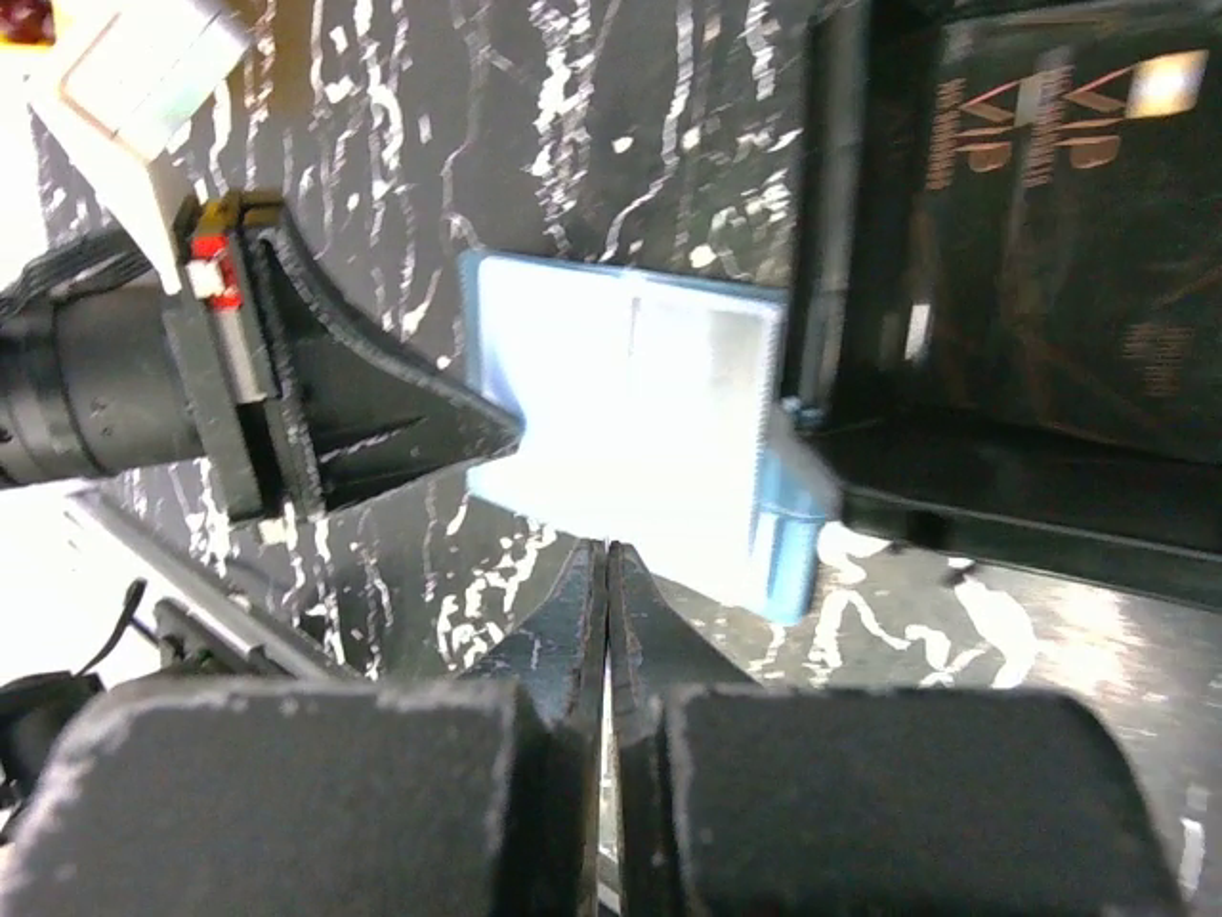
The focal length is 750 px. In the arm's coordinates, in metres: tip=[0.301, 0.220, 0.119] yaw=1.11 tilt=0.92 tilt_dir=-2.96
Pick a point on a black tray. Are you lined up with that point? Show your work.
Black tray: pixel (1003, 371)
Going straight down, the gripper lands at: (800, 488)
Offset right in the picture ≈ 0.049 m
Offset up in the picture ≈ 0.034 m
Picture right, in the arm's axes = (cos(yaw), sin(yaw)) = (cos(1.11), sin(1.11)) = (0.445, 0.896)
Picture up, in the arm's axes = (-sin(yaw), cos(yaw)) = (-0.896, 0.445)
Move = offset right × picture right + offset up × picture up = 0.049 × (0.445, 0.896) + 0.034 × (-0.896, 0.445) = (-0.009, 0.059) m
New position = tip + move = (0.301, 0.220) + (-0.009, 0.059) = (0.292, 0.279) m
Length of the move = √((-0.009)² + 0.059²) = 0.060 m
Lined up (within 0.02 m)? 0.060 ≥ 0.02, so no
